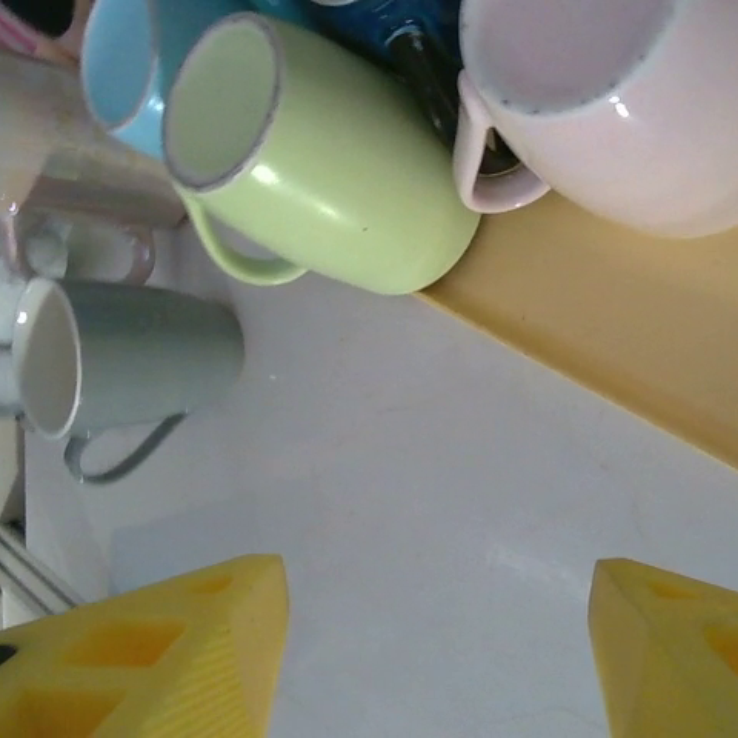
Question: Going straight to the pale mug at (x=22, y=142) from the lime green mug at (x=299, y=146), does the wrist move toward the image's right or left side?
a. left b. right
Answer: a. left

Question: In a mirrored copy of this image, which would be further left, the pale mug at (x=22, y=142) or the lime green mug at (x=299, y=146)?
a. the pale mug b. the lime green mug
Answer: b. the lime green mug

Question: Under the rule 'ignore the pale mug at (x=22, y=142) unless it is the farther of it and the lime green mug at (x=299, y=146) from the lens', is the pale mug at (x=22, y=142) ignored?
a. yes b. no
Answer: b. no

